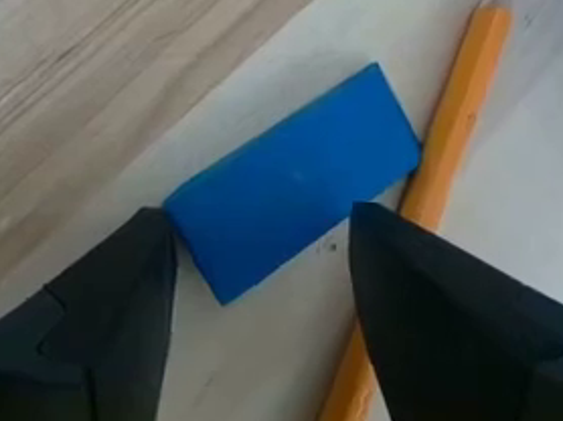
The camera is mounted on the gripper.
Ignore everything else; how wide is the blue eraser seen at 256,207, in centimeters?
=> ~2 centimeters
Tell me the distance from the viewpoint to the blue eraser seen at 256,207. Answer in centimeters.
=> ~11 centimeters
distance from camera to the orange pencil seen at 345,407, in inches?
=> ~4 inches
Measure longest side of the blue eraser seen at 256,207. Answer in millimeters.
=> ~44 millimeters
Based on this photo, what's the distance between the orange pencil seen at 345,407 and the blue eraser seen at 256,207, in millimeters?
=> ~40 millimeters
